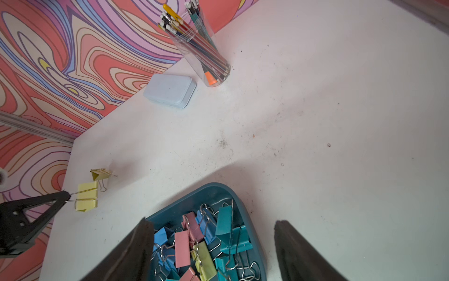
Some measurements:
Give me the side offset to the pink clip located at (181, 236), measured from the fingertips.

Left 7.0 cm

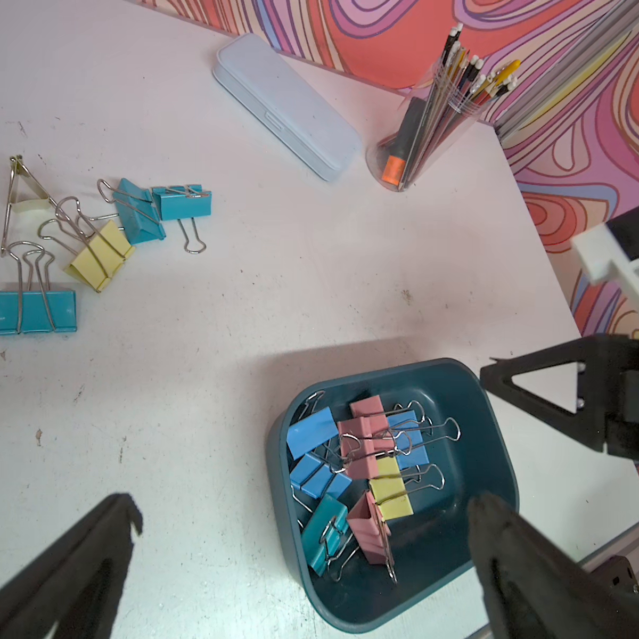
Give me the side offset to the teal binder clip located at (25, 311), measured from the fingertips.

Left 20.4 cm

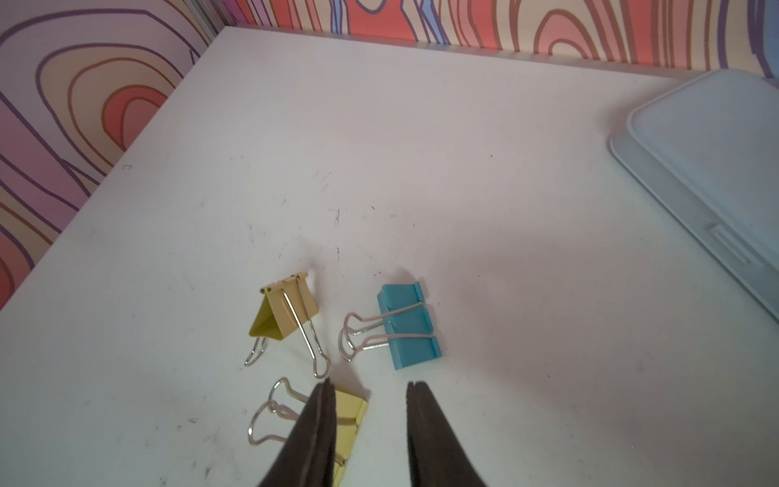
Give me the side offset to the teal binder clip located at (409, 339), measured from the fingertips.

Right 2.0 cm

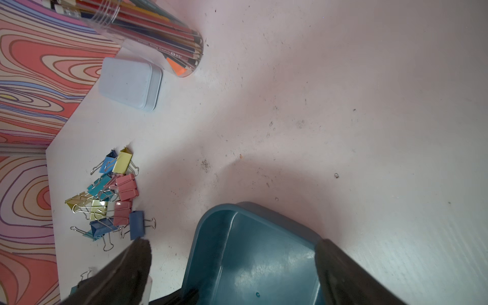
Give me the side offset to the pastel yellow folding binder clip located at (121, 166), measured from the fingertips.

Left 27.2 cm

